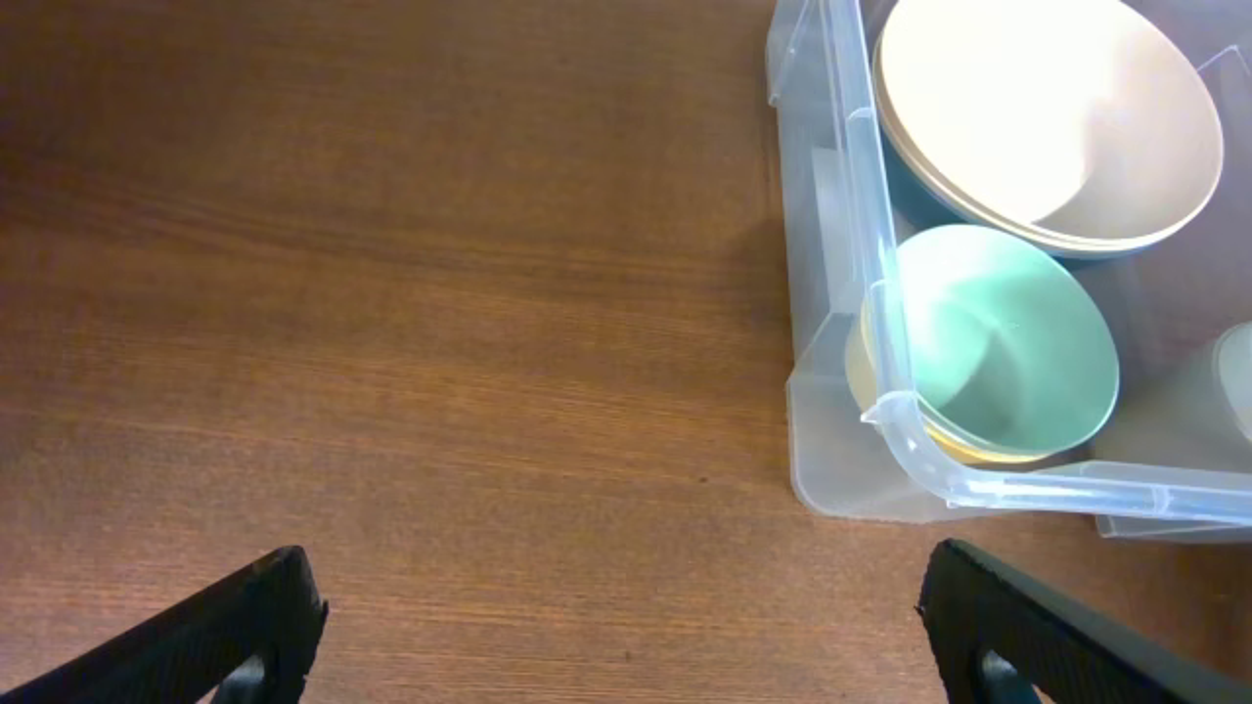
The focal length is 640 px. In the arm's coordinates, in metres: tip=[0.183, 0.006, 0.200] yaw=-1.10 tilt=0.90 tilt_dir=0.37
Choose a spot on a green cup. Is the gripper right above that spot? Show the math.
Green cup: at (1010, 341)
Going straight down, the gripper lands at: (565, 624)
Offset right in the image ≈ 0.239 m
Offset up in the image ≈ 0.145 m
Image right, in the arm's axes = (cos(yaw), sin(yaw)) = (cos(-1.10), sin(-1.10)) = (0.454, -0.891)
Image up, in the arm's axes = (-sin(yaw), cos(yaw)) = (0.891, 0.454)
Move = offset right × image right + offset up × image up = 0.239 × (0.454, -0.891) + 0.145 × (0.891, 0.454) = (0.238, -0.147) m
New position = tip + move = (0.183, 0.006) + (0.238, -0.147) = (0.421, -0.141) m
Length of the move = √(0.238² + (-0.147)²) = 0.280 m
Lined up (within 0.02 m)? 0.280 ≥ 0.02, so no
